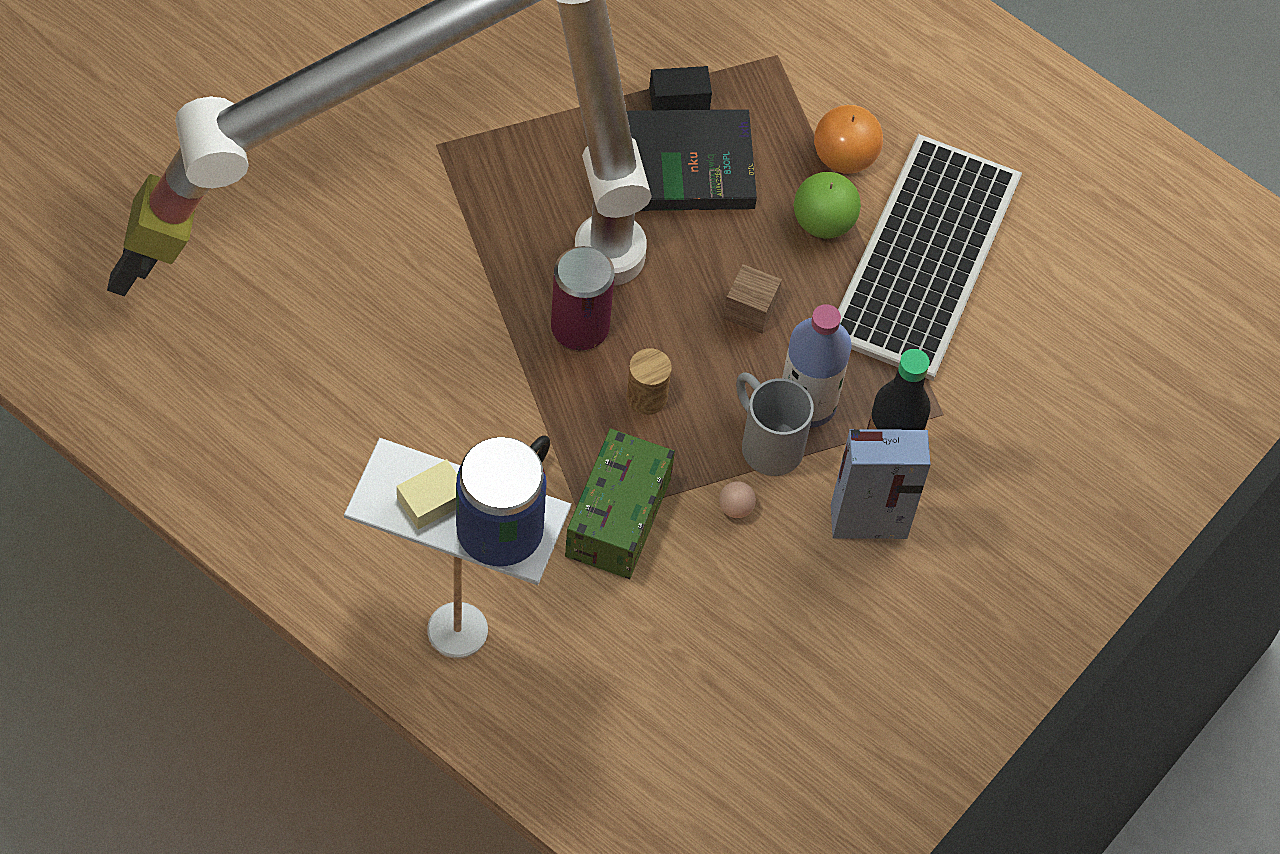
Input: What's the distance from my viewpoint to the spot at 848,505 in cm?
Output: 302 centimeters.
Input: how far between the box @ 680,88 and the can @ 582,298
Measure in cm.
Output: 36 centimeters.
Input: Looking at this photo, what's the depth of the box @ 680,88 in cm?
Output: 332 centimeters.
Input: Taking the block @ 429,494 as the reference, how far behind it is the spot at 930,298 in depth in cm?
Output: 48 centimeters.
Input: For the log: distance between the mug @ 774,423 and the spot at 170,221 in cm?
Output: 70 centimeters.
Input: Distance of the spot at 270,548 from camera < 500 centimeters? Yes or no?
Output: Yes.
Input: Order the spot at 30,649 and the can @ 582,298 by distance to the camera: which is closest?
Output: The can @ 582,298.
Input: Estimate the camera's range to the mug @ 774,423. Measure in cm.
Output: 315 centimeters.
